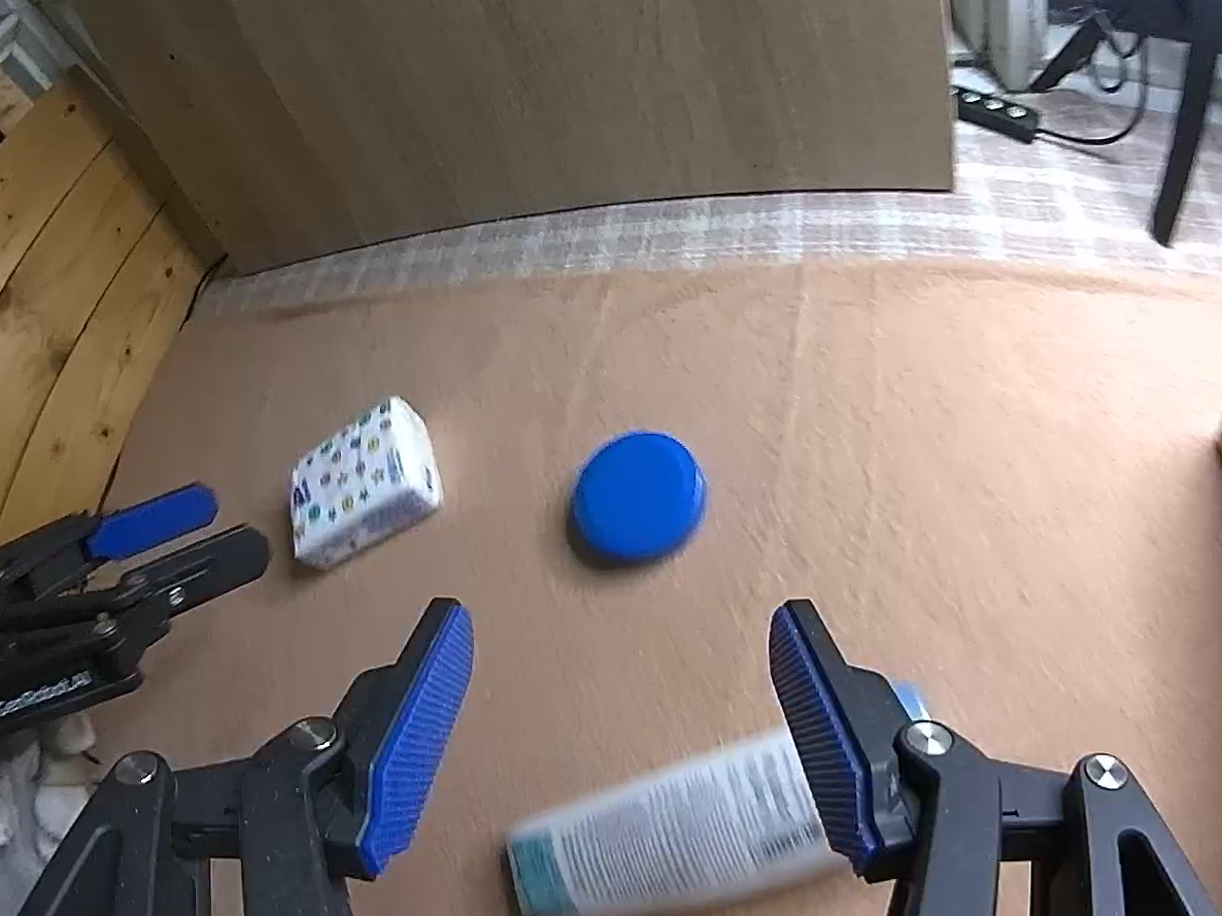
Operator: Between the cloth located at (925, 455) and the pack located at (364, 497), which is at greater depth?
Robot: the pack
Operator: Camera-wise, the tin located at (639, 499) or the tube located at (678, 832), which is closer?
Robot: the tube
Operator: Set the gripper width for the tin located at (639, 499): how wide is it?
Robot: 5.3 centimetres
